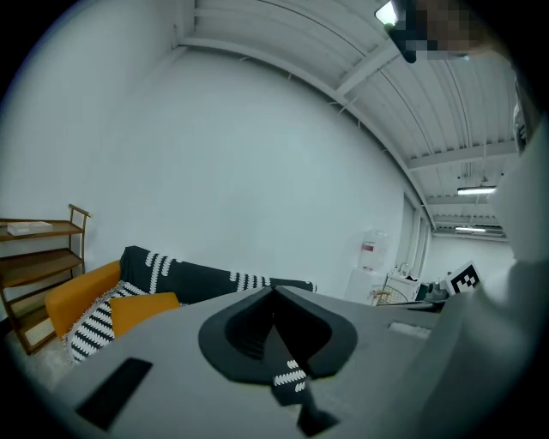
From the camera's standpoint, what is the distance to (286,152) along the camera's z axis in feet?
3.50

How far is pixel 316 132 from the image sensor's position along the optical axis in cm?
118.8

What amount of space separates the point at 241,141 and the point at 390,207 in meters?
2.34

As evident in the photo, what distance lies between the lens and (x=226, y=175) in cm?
90.8

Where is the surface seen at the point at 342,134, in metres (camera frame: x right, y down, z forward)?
(0.850, -1.085, 1.326)

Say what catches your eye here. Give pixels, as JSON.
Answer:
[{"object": "large pillow", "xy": [141, 308]}]

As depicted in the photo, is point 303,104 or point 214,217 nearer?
point 214,217

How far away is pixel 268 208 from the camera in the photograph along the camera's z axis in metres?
1.02

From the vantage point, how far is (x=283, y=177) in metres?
1.06

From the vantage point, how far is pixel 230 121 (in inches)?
35.36

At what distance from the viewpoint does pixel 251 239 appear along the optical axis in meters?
0.98

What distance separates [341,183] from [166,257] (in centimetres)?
171.3

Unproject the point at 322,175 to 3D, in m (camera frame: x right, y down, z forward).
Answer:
(0.473, -0.458, 1.197)

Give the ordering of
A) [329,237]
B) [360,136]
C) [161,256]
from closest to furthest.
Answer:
[161,256] → [329,237] → [360,136]

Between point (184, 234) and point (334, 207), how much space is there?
1.33 m

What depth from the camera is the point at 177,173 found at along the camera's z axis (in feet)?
2.57

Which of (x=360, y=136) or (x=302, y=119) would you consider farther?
(x=360, y=136)

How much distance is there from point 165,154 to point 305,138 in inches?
48.15
